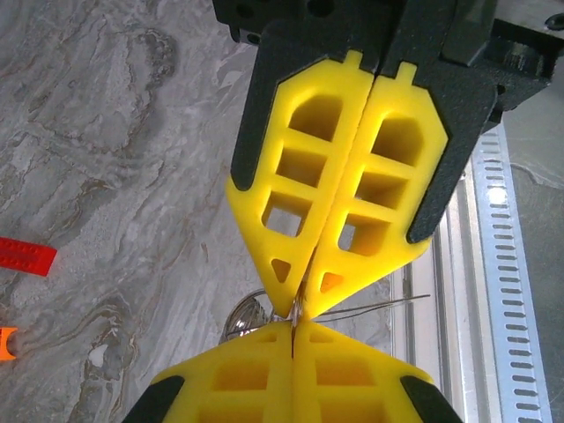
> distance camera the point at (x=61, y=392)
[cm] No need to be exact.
~34 centimeters.
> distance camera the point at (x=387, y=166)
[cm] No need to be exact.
~8 centimeters.
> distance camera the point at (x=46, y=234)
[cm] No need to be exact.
~40 centimeters.
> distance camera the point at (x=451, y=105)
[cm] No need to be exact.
~7 centimeters.
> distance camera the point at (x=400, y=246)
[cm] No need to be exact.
~8 centimeters.
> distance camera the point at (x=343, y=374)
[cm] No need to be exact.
~7 centimeters.
